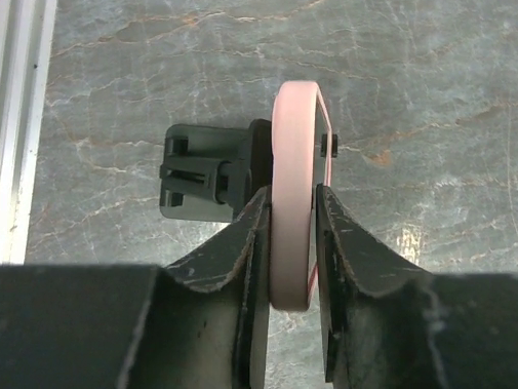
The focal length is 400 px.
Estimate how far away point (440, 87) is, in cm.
31.9
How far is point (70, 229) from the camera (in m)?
0.300
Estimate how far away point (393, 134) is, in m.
0.316
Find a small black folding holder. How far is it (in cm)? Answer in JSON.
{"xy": [213, 169], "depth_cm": 24.1}
